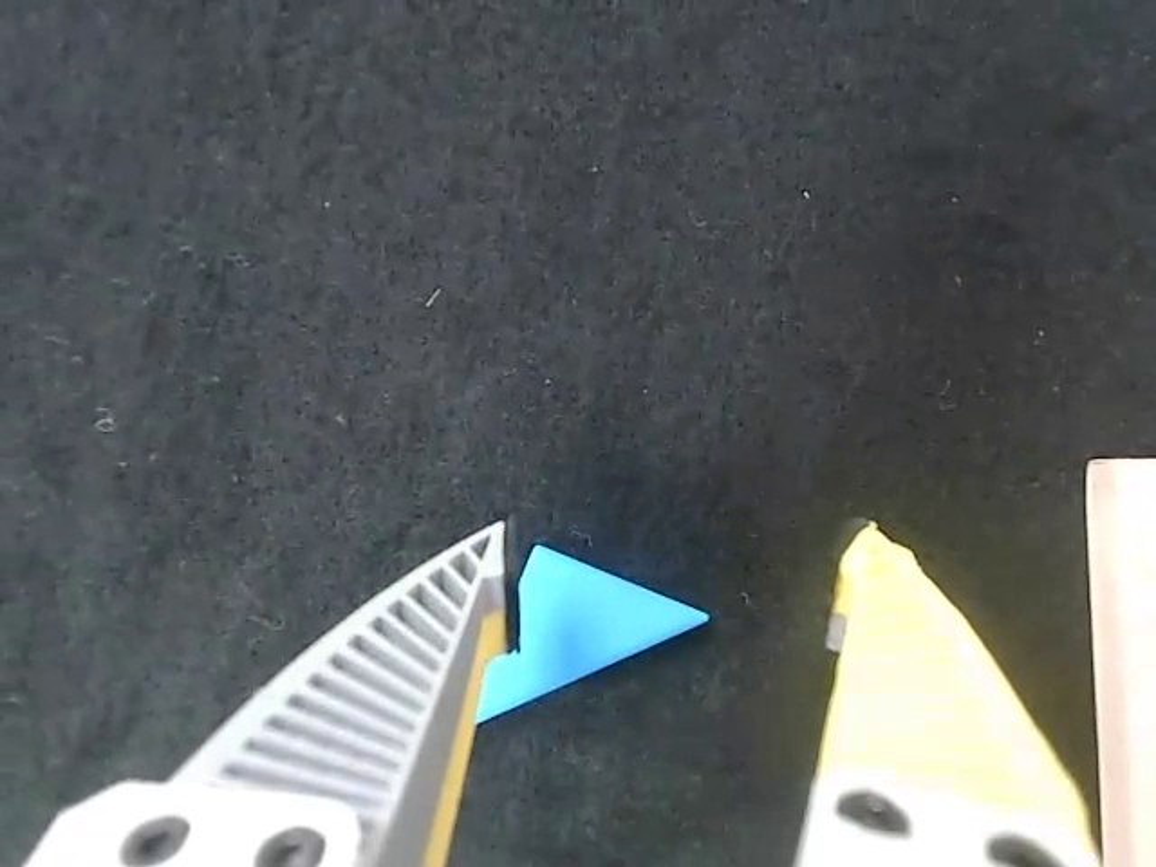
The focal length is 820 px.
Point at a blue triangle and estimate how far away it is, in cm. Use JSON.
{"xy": [587, 618], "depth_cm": 15.0}
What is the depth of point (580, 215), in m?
0.160
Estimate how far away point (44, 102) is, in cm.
15.5
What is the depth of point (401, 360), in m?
0.155
